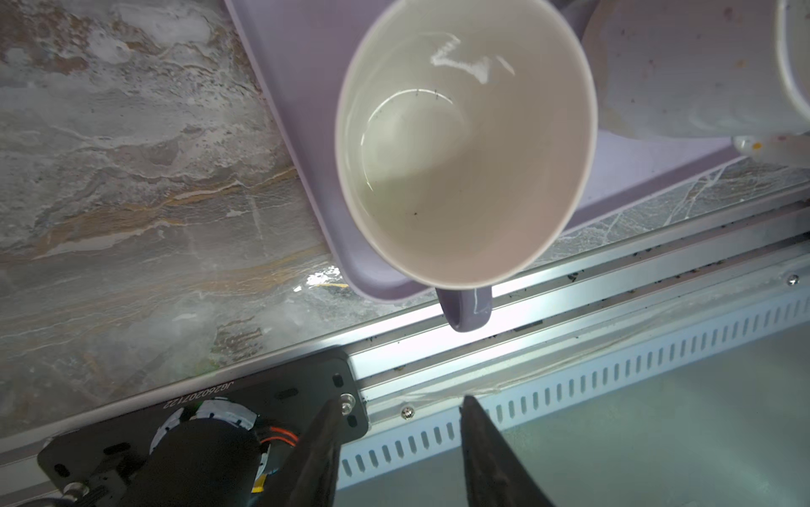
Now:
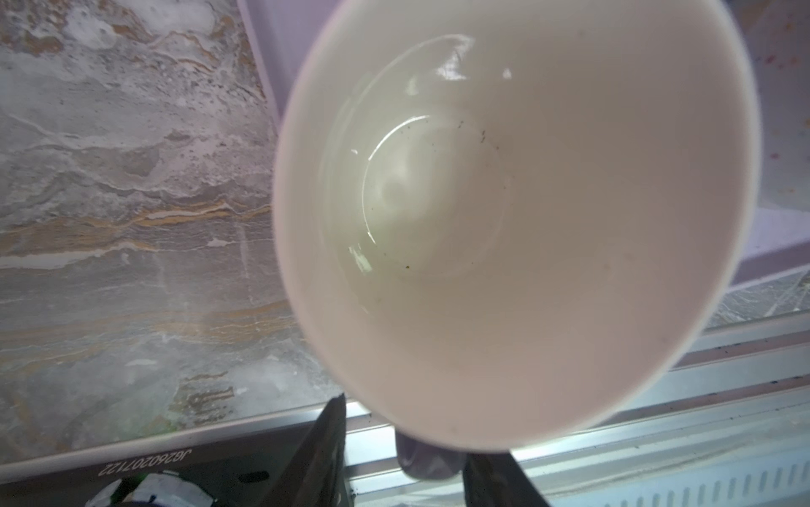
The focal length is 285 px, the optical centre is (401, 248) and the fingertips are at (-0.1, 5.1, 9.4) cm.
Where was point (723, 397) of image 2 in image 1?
[639, 292]
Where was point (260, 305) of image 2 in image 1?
[274, 259]
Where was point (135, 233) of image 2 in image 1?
[167, 212]
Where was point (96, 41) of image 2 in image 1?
[114, 57]
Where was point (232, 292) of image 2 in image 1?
[251, 252]
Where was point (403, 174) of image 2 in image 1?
[391, 137]
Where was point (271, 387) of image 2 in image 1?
[291, 324]
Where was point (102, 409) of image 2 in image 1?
[158, 357]
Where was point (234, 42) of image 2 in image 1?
[228, 47]
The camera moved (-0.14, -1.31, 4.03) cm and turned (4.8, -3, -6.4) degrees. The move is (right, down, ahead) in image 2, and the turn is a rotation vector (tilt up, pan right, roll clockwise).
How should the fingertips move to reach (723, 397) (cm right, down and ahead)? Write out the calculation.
Same point in image 1: (639, 292)
Lens distortion: small
Corrected for the turn = (639, 292) rotated by (-4.8, 3, 6.4) degrees = (663, 349)
Shift in x = 663 - 723 = -60 px
Pixels from centre = 663 - 401 = 262 px
Depth = (focal length * move right - pixels from centre * move ahead) / shift = (285 * (-0.14) - 262 * 4.03) / (-60) = (-39.9 - 1055.86) / (-60) = -1095.76 / (-60) = 18.3 cm
Right of the camera ~ 20.8 cm
Down from the camera ~ 9.0 cm
From the fingertips = (right, down, depth) - fingertips = (20.8, 9.0, 18.3) - (-0.1, 5.1, 9.4) = (20.9, 3.9, 8.9) cm
Between the fingers? no
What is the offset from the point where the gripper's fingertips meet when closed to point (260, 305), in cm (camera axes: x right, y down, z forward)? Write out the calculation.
Same point in image 1: (274, 259)
Lens distortion: small, but non-square pixels can throw off triangulation
Depth by eye ~ 14.1 cm
Right of the camera ~ -7.0 cm
Down from the camera ~ 2.6 cm
From the fingertips = (right, down, depth) - fingertips = (-7.0, 2.6, 14.1) - (-0.1, 5.1, 9.4) = (-6.9, -2.5, 4.7) cm
Between the fingers? no
